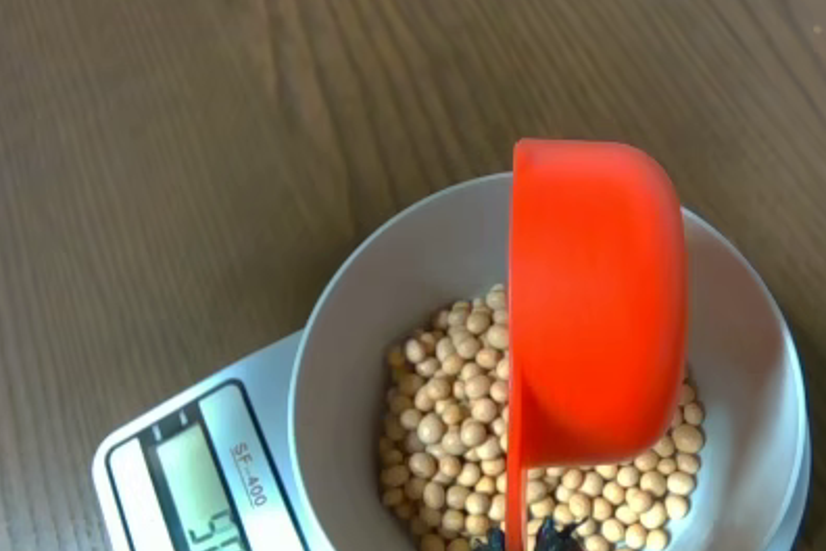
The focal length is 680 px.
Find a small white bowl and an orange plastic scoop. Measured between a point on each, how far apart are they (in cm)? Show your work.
Small white bowl: at (432, 257), depth ≈ 19.0 cm
Orange plastic scoop: at (593, 222), depth ≈ 10.1 cm
Gap in the image plane ≈ 3.4 cm
Depth gap = 19.0 − 10.1 = 8.9 cm
Straight-line distance = √(gap in the image plane² + depth gap²) = √(3.4² + 8.9²) = 9.5 cm
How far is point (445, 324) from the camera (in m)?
0.20
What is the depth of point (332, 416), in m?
0.17
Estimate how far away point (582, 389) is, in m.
0.10
